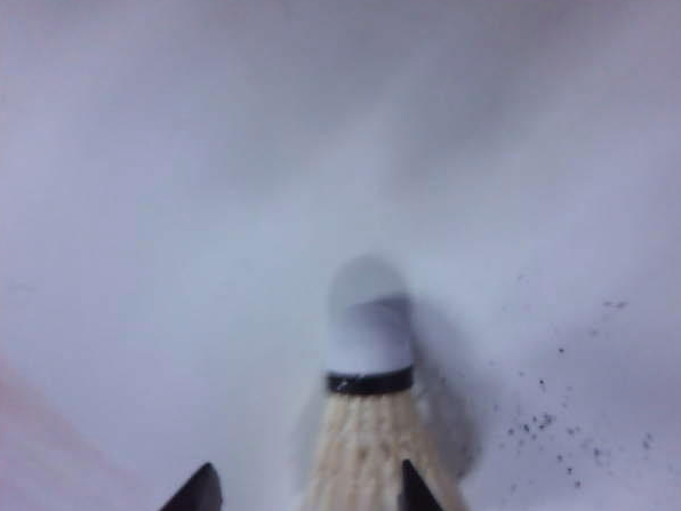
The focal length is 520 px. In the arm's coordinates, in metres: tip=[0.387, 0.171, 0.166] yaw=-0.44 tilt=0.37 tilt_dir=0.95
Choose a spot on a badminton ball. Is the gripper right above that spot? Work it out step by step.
Badminton ball: pixel (361, 346)
Where the gripper would land: (322, 331)
Gap right in the picture ≈ 0.012 m
Gap up in the picture ≈ -0.003 m
Picture right, in the arm's axes = (cos(yaw), sin(yaw)) = (cos(-0.44), sin(-0.44)) = (0.905, -0.426)
Picture up, in the arm's axes = (-sin(yaw), cos(yaw)) = (0.426, 0.905)
Move = gap right × picture right + gap up × picture up = 0.012 × (0.905, -0.426) + (-0.003) × (0.426, 0.905) = (0.010, -0.008) m
Goal = tip + move = (0.387, 0.171) + (0.010, -0.008) = (0.397, 0.163) m
Length of the move = √(0.010² + (-0.008)²) = 0.013 m
Lined up (within 0.02 m)? 0.013 < 0.02, so yes
